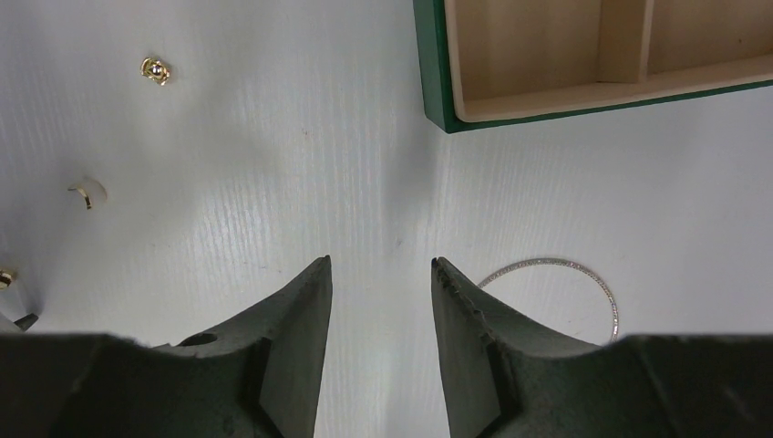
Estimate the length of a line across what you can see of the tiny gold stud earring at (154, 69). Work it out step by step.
True size: about 1.3 cm
Edge pixels: (143, 63), (169, 78)
Size in pixels = sqrt((169 - 143)^2 + (78 - 63)^2) = 30 px
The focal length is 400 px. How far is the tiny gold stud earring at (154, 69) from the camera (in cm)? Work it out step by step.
Distance = focal length * true size / size in pixels = 400 * 1.3 / 30 = 17.3 cm
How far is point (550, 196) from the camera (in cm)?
21.1
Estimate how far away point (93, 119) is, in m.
0.188
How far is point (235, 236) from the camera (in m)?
0.212
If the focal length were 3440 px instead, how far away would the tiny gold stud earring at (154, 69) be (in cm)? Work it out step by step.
Distance = focal length * true size / size in pixels = 3440 * 1.3 / 30 = 149.1 cm
